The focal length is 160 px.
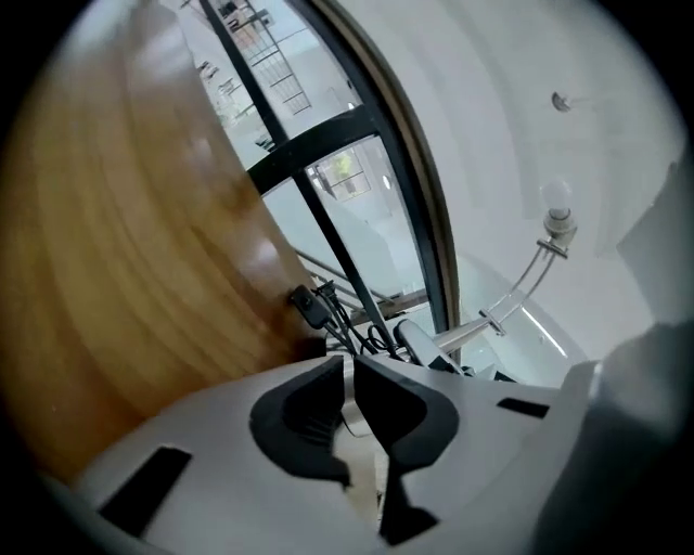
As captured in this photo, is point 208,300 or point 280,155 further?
point 280,155

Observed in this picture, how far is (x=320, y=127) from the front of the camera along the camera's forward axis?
0.23m

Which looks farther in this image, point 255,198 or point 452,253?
point 452,253

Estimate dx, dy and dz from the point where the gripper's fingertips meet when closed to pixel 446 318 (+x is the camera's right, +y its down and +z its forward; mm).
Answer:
(283, 68, 324)

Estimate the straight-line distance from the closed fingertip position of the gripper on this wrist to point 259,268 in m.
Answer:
0.14

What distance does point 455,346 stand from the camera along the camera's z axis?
210 millimetres

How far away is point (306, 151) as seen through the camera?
0.25 metres

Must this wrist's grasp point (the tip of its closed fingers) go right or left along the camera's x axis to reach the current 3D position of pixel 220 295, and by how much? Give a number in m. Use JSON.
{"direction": "left", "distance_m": 0.111}

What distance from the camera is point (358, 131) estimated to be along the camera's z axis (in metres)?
0.23

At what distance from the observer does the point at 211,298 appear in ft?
0.34

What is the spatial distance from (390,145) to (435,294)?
1.152 ft

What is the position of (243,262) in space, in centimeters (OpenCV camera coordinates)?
(-10.5, -1.5, 15.0)

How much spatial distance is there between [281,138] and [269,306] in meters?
0.30

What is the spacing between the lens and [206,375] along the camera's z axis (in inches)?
3.01

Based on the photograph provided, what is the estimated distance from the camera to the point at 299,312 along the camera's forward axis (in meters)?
0.21

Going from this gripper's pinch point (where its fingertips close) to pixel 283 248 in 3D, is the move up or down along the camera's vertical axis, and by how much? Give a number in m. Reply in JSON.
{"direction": "up", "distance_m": 0.096}

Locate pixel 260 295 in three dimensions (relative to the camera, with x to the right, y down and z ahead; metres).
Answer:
(-0.090, 0.019, 0.157)

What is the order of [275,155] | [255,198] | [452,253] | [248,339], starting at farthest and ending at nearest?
[452,253] > [275,155] > [255,198] > [248,339]

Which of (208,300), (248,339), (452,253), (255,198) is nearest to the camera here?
(208,300)

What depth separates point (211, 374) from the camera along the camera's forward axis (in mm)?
80

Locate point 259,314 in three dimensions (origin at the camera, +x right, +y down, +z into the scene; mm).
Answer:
(-85, 36, 145)

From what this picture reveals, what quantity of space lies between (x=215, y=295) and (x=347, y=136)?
0.31 m

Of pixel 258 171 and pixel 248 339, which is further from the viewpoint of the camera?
pixel 258 171

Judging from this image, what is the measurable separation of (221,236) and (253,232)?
0.166 feet

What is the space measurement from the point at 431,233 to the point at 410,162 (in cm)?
14.5

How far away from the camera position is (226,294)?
4.66 inches

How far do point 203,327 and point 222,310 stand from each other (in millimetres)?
22
